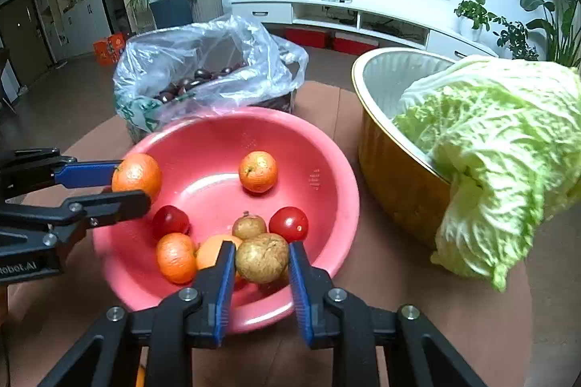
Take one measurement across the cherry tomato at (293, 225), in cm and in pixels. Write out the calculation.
True size ≈ 2.9 cm
Endpoints: (273, 214), (307, 233)
Size in the image = √((307 − 273)² + (233 − 214)²) = 39 px
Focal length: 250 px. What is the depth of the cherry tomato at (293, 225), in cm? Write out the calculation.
Distance = focal length × true size / size in the image = 250 × 2.9 / 39 = 18.6 cm
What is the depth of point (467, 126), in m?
0.080
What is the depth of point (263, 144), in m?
0.235
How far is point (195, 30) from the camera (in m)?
0.296
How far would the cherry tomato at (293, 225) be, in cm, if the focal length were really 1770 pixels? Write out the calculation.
Distance = focal length × true size / size in the image = 1770 × 2.9 / 39 = 131.6 cm
